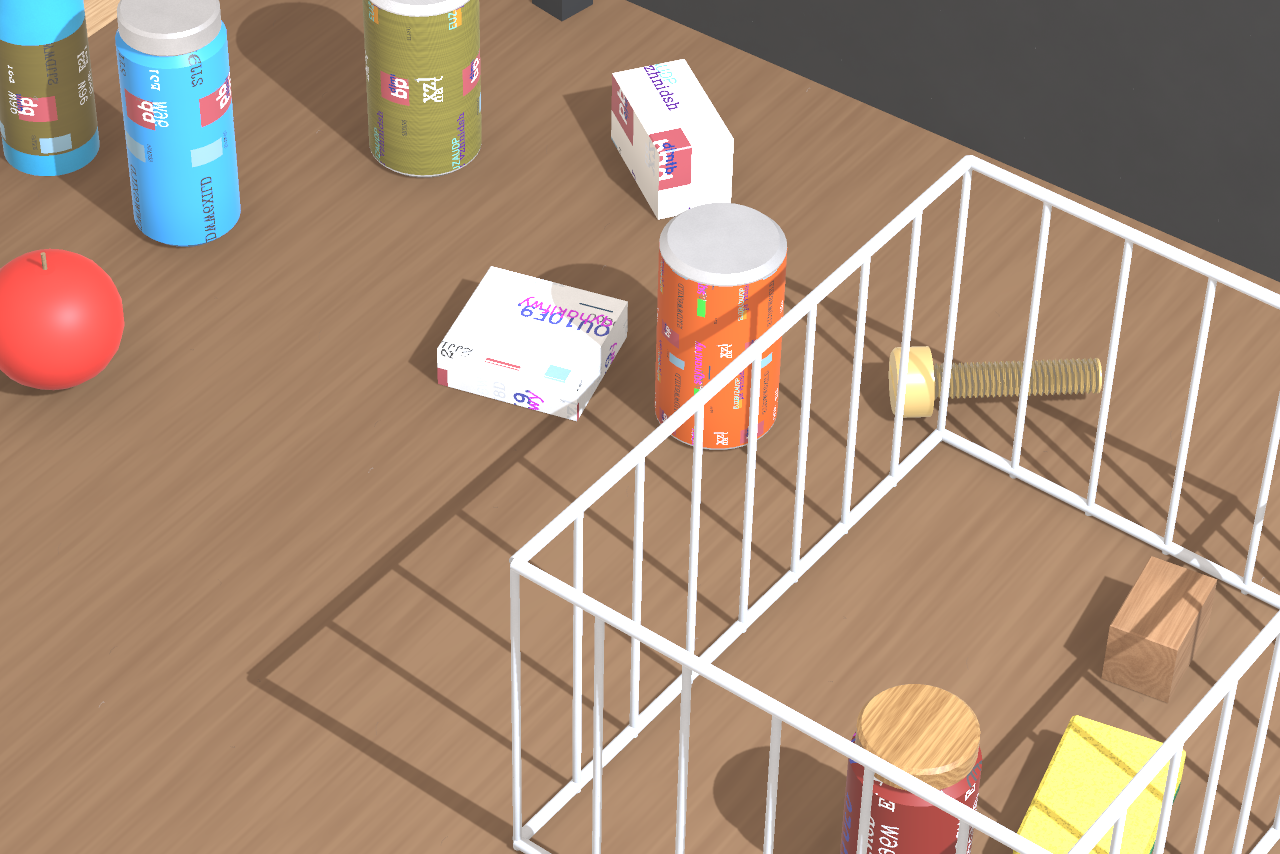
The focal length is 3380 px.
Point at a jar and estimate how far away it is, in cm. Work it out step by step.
Location: (178, 119)
Edges: (124, 126), (232, 117)
Apparent size = √((232 − 124)² + (126 − 117)²) = 108 px
True size ≈ 6.0 cm
Depth = focal length × true size / apparent size = 3380 × 6.0 / 108 = 187.8 cm
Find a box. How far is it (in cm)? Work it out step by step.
Location: (532, 343)
Edges: (455, 321), (610, 363)
Apparent size = √((610 − 455)² + (363 − 321)²) = 161 px
True size ≈ 8.7 cm
Depth = focal length × true size / apparent size = 3380 × 8.7 / 161 = 182.6 cm
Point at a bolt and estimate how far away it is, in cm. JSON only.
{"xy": [986, 379], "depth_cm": 180.6}
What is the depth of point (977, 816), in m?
1.36
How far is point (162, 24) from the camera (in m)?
1.82
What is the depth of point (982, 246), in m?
1.93
